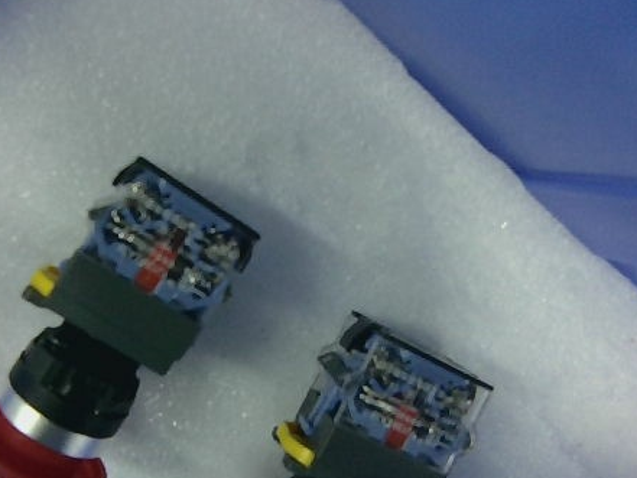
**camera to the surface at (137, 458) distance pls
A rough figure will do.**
7 inches from the camera.

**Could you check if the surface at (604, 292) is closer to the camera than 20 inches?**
Yes.

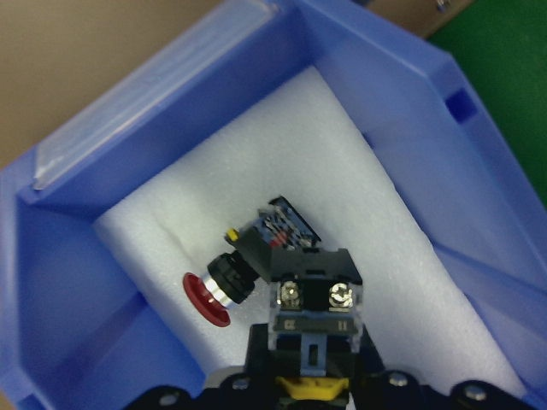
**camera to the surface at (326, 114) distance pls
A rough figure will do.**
10 inches from the camera.

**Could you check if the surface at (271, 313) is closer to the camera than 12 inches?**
Yes.

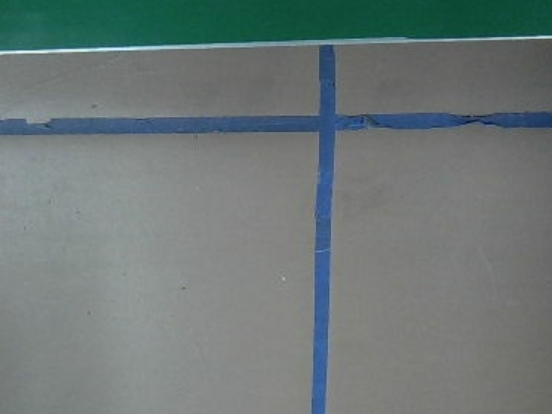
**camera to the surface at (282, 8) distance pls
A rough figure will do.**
14 inches from the camera.

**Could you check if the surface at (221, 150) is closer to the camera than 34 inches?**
Yes.

